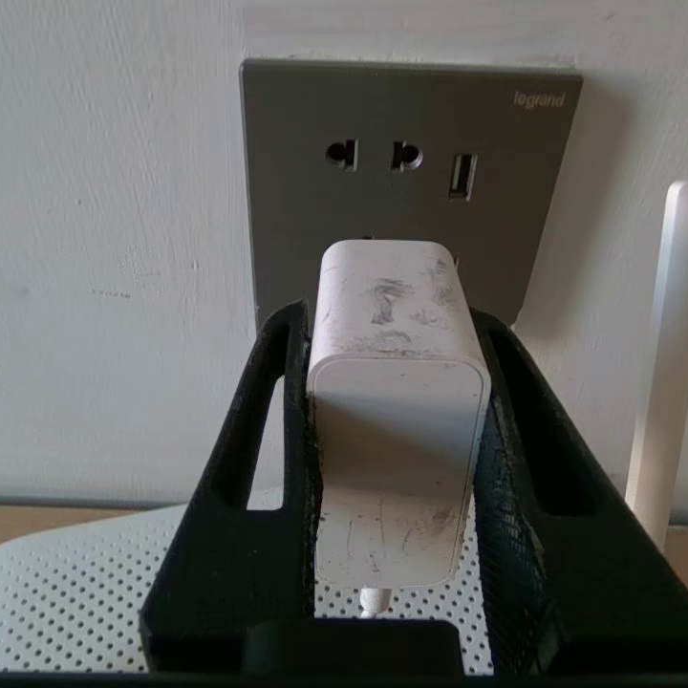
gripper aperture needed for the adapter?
1.1 in
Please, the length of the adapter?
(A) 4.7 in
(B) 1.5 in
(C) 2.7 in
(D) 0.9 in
(C) 2.7 in
